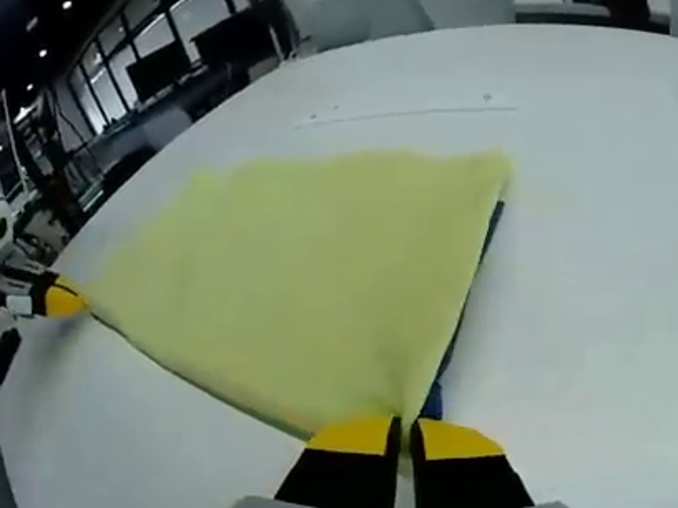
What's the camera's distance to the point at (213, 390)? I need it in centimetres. 17.8
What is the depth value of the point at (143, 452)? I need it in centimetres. 16.1
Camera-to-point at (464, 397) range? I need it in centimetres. 12.9
